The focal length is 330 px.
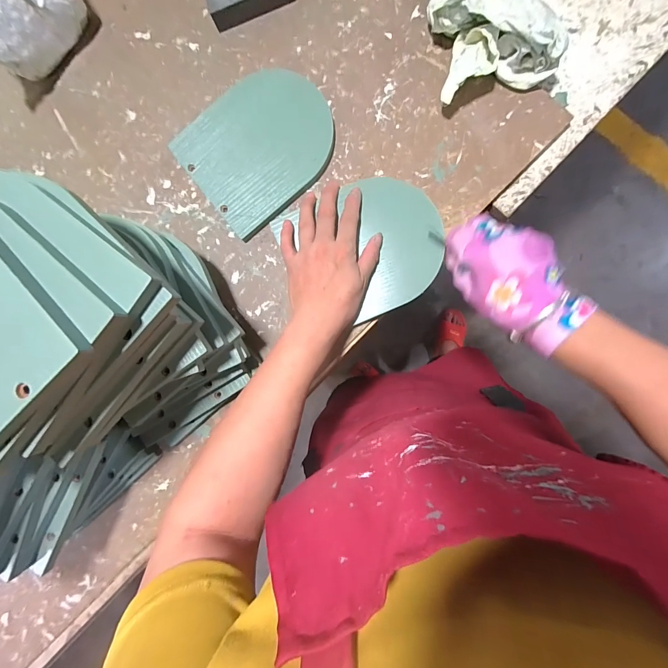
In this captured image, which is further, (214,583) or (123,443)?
(123,443)

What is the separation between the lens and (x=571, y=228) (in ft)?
3.804

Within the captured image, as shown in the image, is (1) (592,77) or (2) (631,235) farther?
(2) (631,235)

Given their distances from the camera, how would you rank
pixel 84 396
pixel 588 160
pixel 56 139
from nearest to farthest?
pixel 84 396, pixel 56 139, pixel 588 160

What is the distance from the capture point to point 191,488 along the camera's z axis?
10.22 inches

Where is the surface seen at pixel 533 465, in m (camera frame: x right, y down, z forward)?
(0.117, 0.077, 0.193)

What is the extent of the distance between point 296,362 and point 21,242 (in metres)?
0.208

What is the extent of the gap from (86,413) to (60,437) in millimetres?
23

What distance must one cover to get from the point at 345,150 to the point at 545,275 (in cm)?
25.2

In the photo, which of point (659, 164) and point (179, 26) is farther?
point (659, 164)

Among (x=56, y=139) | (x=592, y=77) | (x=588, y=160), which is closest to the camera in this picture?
(x=592, y=77)

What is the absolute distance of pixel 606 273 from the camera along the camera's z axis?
1168 mm

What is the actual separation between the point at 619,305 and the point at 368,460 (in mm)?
1375

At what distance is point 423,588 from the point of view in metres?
0.158

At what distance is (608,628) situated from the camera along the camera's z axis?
130 mm

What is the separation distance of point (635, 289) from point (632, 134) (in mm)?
527

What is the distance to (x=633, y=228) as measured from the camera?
45.30 inches

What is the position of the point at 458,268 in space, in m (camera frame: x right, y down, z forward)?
(0.122, -0.064, 0.324)

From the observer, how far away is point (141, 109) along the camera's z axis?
402 millimetres

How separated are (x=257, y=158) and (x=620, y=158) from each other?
133.7 cm

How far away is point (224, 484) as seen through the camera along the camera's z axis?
0.853 feet

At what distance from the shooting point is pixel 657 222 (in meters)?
1.142

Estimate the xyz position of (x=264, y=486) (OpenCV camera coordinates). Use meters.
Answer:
(-0.058, 0.127, 0.274)
